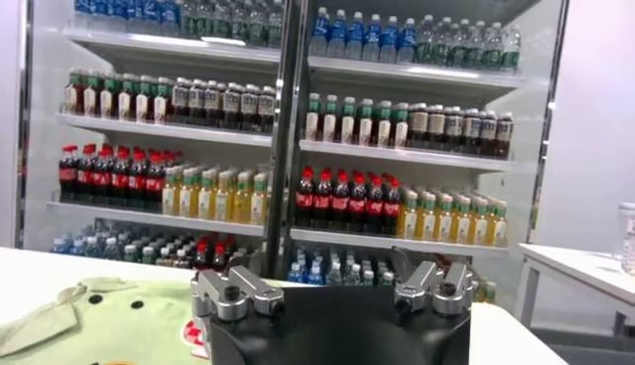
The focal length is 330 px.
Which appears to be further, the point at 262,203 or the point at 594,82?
the point at 594,82

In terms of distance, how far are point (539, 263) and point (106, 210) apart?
5.258 ft

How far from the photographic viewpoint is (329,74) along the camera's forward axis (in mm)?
1366

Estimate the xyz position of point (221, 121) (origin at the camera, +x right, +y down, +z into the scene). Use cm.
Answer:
(-40.6, -27.5, 135.4)

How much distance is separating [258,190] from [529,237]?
1064mm

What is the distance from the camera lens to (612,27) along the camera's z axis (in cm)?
187.3

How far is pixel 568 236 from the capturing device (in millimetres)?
1935

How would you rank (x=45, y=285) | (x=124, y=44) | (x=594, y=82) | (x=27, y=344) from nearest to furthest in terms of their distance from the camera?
(x=27, y=344), (x=45, y=285), (x=124, y=44), (x=594, y=82)

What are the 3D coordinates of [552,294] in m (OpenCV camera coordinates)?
(1.424, 0.649, 1.984)

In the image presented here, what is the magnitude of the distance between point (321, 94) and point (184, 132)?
606mm

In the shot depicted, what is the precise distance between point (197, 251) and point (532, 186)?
52.83 inches

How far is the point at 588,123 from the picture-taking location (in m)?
1.916

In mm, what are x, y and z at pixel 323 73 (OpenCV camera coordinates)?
(17, -475, 1361)

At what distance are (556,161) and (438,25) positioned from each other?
3.861ft

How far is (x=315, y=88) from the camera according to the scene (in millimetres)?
1427

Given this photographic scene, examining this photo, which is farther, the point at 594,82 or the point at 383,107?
the point at 594,82

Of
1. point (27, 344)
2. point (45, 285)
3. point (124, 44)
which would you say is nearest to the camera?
point (27, 344)

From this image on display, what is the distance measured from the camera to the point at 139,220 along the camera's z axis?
1.300 meters

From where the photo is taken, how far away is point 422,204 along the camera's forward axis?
4.398 ft

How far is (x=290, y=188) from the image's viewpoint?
4.079 feet

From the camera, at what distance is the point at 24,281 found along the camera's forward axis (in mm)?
493

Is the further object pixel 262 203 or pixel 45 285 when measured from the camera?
pixel 262 203

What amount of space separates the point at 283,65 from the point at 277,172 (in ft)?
1.266
